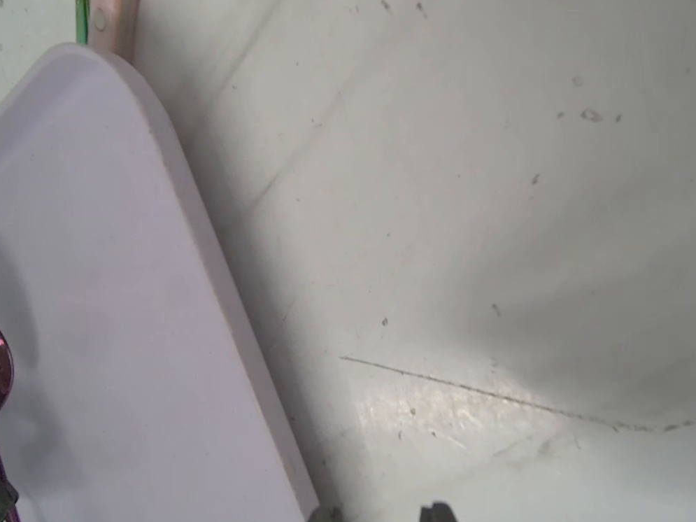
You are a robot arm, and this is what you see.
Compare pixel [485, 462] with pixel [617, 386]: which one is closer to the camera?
pixel [617, 386]
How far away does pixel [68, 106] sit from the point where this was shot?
around 0.176 meters
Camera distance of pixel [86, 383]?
around 0.214 meters
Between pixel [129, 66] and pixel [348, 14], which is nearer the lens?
pixel [348, 14]
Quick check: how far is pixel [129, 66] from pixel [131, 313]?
around 0.086 meters
